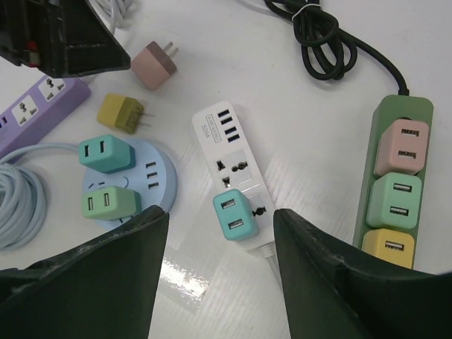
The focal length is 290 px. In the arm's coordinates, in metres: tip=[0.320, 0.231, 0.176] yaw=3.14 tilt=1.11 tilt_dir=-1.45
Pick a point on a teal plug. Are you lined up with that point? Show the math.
Teal plug: pixel (238, 223)
Where the gripper would land, going straight down: (248, 224)
Offset right in the image ≈ -0.009 m
Offset up in the image ≈ 0.000 m
Image right, in the arm's axes = (cos(yaw), sin(yaw)) = (cos(3.14), sin(3.14)) = (-1.000, 0.002)
Image up, in the arm's axes = (-sin(yaw), cos(yaw)) = (-0.002, -1.000)
Move = offset right × image right + offset up × image up = -0.009 × (-1.000, 0.002) + 0.000 × (-0.002, -1.000) = (0.009, 0.000) m
Goal = tip + move = (0.320, 0.231) + (0.009, 0.000) = (0.329, 0.231) m
Distance to move = √(0.009² + 0.000²) = 0.009 m
Lined up (within 0.02 m)? 0.009 < 0.02, so yes
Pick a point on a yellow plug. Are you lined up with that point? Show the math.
Yellow plug: pixel (392, 246)
Where the gripper would land, going straight down: (248, 224)
Offset right in the image ≈ 0.105 m
Offset up in the image ≈ -0.018 m
Image right, in the arm's axes = (cos(yaw), sin(yaw)) = (cos(3.14), sin(3.14)) = (-1.000, 0.002)
Image up, in the arm's axes = (-sin(yaw), cos(yaw)) = (-0.002, -1.000)
Move = offset right × image right + offset up × image up = 0.105 × (-1.000, 0.002) + (-0.018) × (-0.002, -1.000) = (-0.105, 0.018) m
Goal = tip + move = (0.320, 0.231) + (-0.105, 0.018) = (0.215, 0.249) m
Distance to move = √((-0.105)² + 0.018²) = 0.107 m
Lined up (within 0.02 m)? 0.107 ≥ 0.02, so no
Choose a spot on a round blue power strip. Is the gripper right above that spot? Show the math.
Round blue power strip: pixel (153, 178)
Where the gripper would land, going straight down: (248, 224)
Offset right in the image ≈ -0.112 m
Offset up in the image ≈ 0.054 m
Image right, in the arm's axes = (cos(yaw), sin(yaw)) = (cos(3.14), sin(3.14)) = (-1.000, 0.002)
Image up, in the arm's axes = (-sin(yaw), cos(yaw)) = (-0.002, -1.000)
Move = offset right × image right + offset up × image up = -0.112 × (-1.000, 0.002) + 0.054 × (-0.002, -1.000) = (0.112, -0.054) m
Goal = tip + move = (0.320, 0.231) + (0.112, -0.054) = (0.432, 0.177) m
Distance to move = √(0.112² + (-0.054)²) = 0.124 m
Lined up (within 0.02 m)? 0.124 ≥ 0.02, so no
